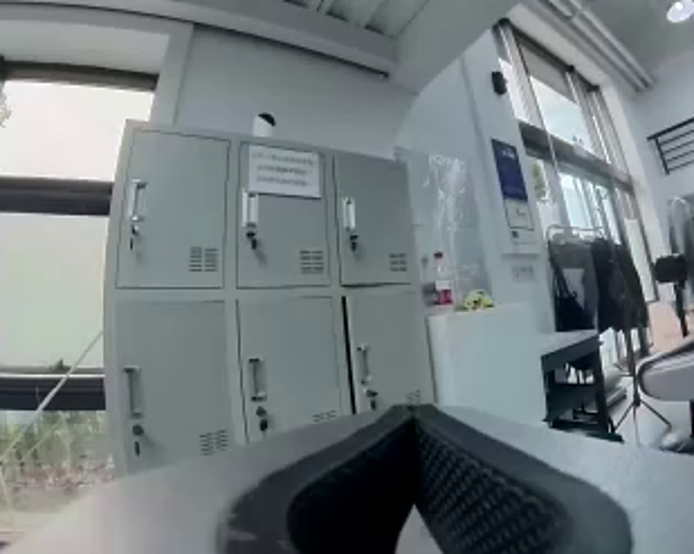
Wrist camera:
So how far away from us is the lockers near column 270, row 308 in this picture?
~91.6 centimeters
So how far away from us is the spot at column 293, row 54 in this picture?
~160.1 centimeters
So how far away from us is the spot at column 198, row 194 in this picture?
~88.2 centimeters
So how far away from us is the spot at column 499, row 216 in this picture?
~202.1 centimeters
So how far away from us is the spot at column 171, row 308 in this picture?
~78.1 centimeters
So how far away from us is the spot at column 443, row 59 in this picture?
~166.3 centimeters
